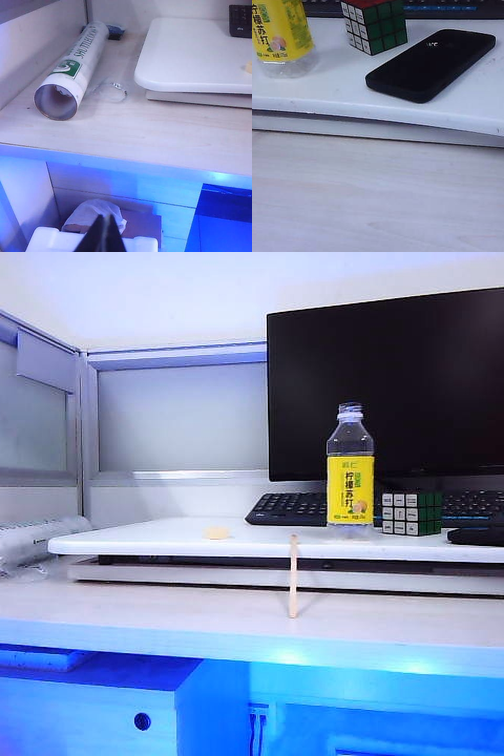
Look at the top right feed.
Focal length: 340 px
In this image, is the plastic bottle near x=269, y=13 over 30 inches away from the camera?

No

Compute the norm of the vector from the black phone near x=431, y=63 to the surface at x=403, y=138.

3.5 inches

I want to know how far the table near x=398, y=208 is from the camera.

11.8 inches

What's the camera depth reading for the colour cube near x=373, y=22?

16.5 inches

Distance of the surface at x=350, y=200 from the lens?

12.5 inches

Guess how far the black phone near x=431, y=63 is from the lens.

14.6 inches

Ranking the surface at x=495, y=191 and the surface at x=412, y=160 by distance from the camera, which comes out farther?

The surface at x=412, y=160

